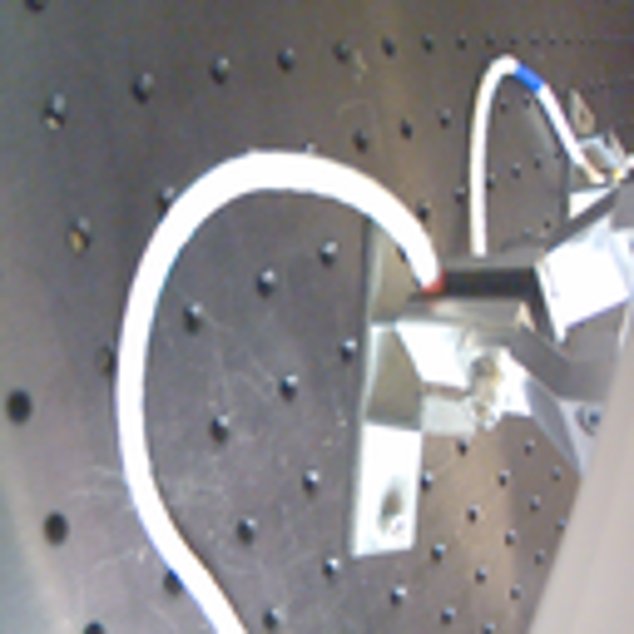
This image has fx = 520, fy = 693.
Is distance camera to the point at (354, 250) smaller than 7 cm?
No
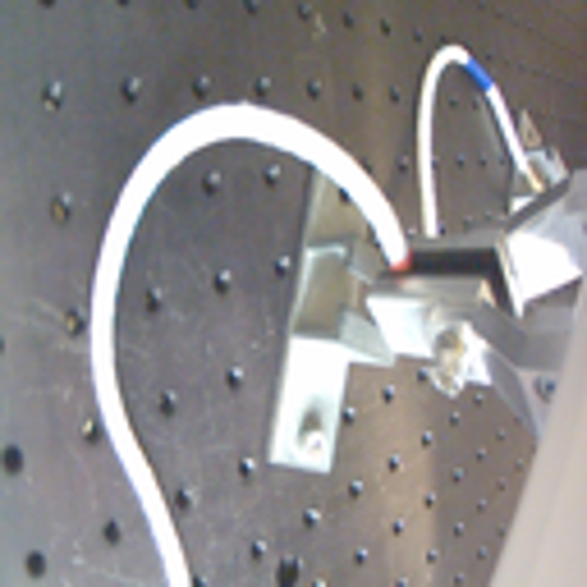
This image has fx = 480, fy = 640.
Is distance camera to the point at (25, 543) smaller than 20 cm?
Yes
